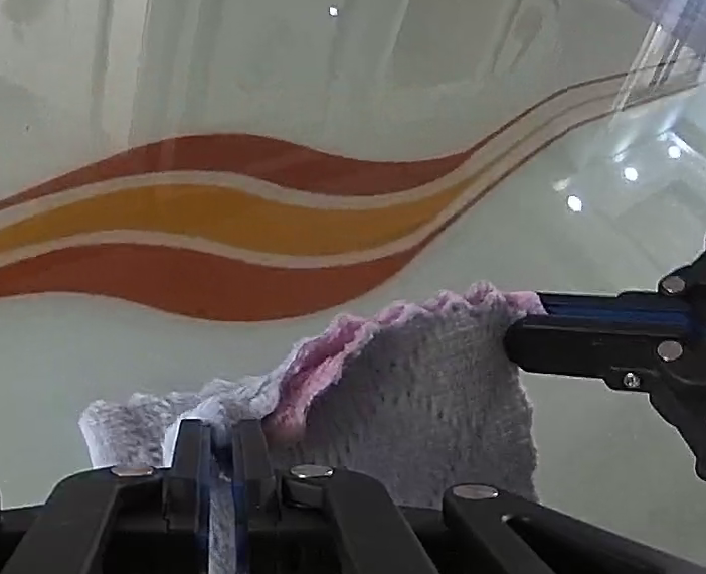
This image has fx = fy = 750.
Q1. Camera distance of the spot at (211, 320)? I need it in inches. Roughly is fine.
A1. Approximately 12 in.

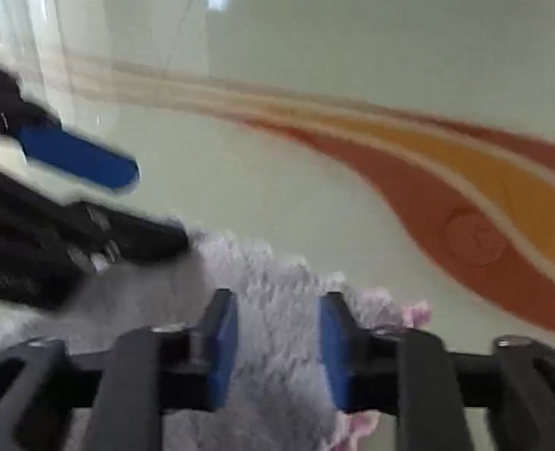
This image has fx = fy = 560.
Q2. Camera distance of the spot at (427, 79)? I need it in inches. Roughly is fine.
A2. Approximately 13 in.

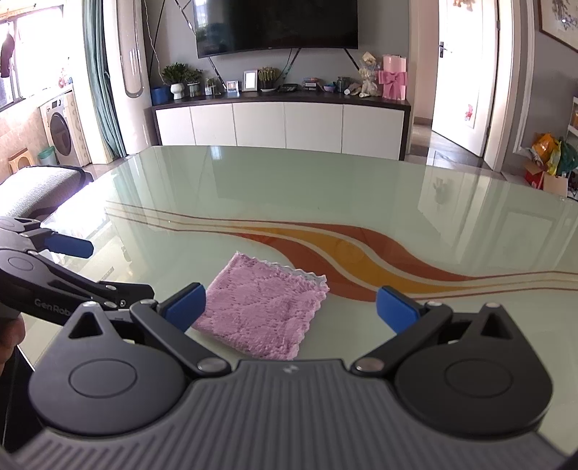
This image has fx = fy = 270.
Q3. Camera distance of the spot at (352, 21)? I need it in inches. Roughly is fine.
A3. Approximately 53 in.

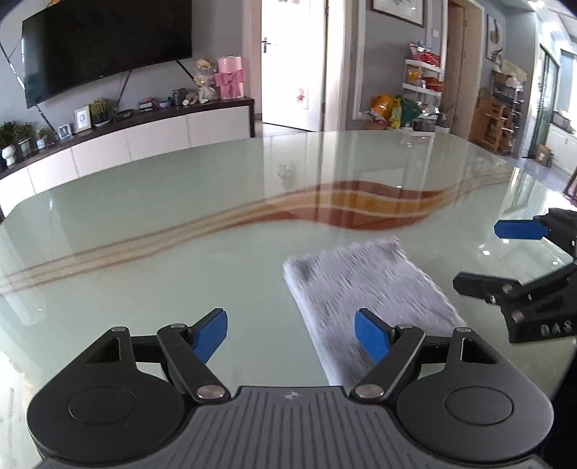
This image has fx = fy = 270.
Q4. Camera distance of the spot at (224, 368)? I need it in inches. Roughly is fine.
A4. Approximately 7 in.

